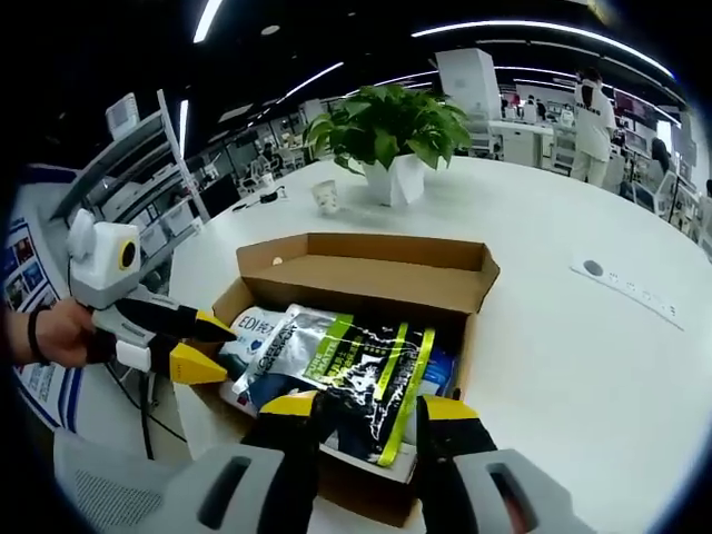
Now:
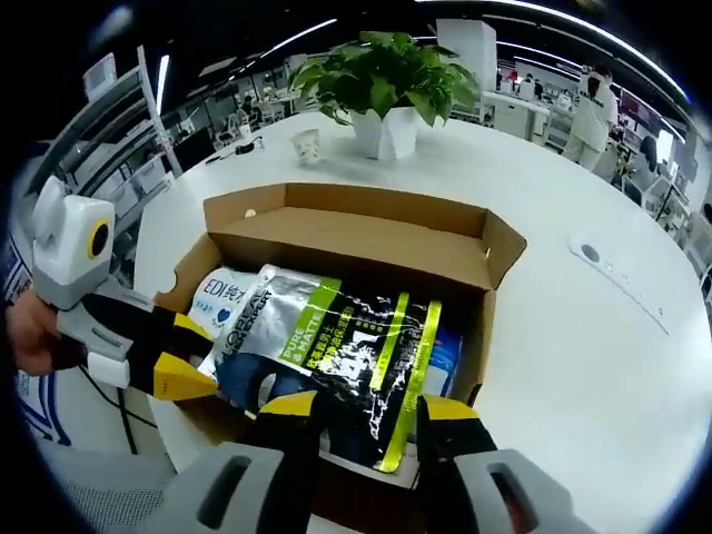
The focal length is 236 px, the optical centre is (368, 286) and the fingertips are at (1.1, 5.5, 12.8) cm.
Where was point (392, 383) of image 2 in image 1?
[392, 395]
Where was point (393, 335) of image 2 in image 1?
[394, 357]
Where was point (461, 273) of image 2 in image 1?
[449, 301]
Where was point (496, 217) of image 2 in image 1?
[487, 250]
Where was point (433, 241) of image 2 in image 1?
[434, 278]
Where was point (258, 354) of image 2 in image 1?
[285, 374]
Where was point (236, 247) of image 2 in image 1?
[266, 290]
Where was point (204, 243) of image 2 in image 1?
[238, 286]
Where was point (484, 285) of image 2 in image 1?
[467, 309]
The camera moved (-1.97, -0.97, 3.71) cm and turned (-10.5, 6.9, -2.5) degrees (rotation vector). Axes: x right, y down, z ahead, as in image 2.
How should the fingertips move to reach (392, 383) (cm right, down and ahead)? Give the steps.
Same point in image 1: (392, 395)
Lens distortion: too large to triangulate
Depth by eye: about 13.0 cm
Right of the camera: about 1.5 cm
Down from the camera: about 5.7 cm
From the fingertips = (right, down, depth) - fingertips = (1.5, 5.7, 13.0) - (1.1, 5.5, 12.8) = (0.4, 0.2, 0.2) cm
Would closing now pinch that exact spot? yes
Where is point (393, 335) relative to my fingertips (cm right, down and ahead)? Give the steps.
Same point in image 1: (394, 357)
Lens distortion: small
Without the rotation = (394, 357) rotated by (10.5, -6.9, 2.5) degrees = (363, 312)
Disparity in x = 363 - 393 = -30 px
Pixels from centre = 363 - 368 = -5 px
Depth = (focal length * move right - pixels from centre * move ahead) / disparity = (236 * (-1.97) - (-5) * 3.71) / (-30) = (-464.92 - (-18.55)) / (-30) = -446.37 / (-30) = 14.9 cm
Right of the camera = (x - centre x) * depth / focal length = (393 - 368) * 14.9 / 236 = 1.6 cm
Down from the camera = (y - centre y) * depth / focal length = (335 - 286) * 14.9 / 236 = 3.1 cm
From the fingertips = (right, down, depth) - fingertips = (1.6, 3.1, 14.9) - (1.1, 5.5, 12.8) = (0.5, -2.4, 2.1) cm
Would closing now pinch that exact spot? no
